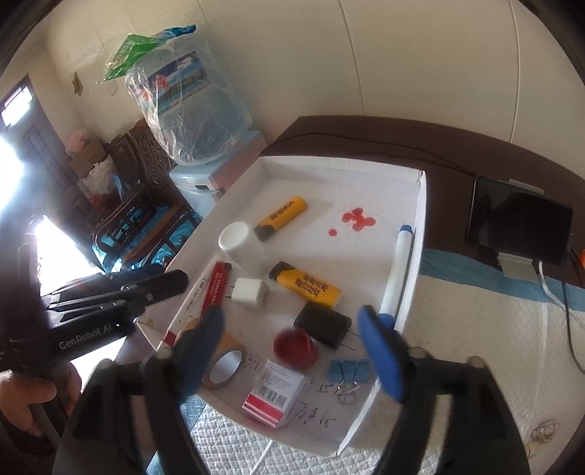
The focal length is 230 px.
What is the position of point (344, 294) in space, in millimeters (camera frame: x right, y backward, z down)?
(51, -207, 45)

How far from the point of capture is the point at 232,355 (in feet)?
0.649

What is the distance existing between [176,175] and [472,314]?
0.765m

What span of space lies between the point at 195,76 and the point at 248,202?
39.4cm

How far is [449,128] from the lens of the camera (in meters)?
0.337

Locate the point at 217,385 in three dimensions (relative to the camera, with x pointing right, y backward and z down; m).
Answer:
(-0.067, -0.169, 0.126)

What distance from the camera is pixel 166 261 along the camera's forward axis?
0.823m

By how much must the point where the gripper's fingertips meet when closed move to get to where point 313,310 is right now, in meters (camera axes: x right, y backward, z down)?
(0.018, -0.057, 0.018)

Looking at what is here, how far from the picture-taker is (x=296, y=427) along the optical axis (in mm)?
142

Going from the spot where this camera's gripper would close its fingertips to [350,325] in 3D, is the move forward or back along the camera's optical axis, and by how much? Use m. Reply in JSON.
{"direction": "forward", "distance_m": 0.044}

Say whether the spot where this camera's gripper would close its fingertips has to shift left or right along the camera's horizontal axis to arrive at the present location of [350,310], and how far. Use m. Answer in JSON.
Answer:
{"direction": "right", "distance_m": 0.053}

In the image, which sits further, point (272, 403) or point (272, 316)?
point (272, 316)

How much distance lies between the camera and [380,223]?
0.803 ft

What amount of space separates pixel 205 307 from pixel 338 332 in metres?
0.147

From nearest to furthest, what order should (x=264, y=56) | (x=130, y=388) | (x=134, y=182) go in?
(x=130, y=388), (x=264, y=56), (x=134, y=182)

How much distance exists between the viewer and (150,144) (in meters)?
0.897

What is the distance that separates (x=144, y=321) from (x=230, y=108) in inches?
21.32

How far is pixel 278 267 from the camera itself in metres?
0.232

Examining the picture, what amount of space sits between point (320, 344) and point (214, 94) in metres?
0.591

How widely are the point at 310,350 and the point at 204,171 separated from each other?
0.549m

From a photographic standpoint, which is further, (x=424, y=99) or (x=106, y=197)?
(x=106, y=197)

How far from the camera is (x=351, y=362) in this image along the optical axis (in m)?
0.163

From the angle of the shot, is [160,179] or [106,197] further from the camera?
[106,197]

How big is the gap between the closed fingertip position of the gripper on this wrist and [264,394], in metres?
0.076

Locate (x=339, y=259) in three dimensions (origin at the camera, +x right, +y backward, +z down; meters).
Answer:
(0.050, -0.232, 0.013)

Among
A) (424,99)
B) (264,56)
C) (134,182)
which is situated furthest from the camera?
(134,182)

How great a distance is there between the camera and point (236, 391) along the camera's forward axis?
17.3cm
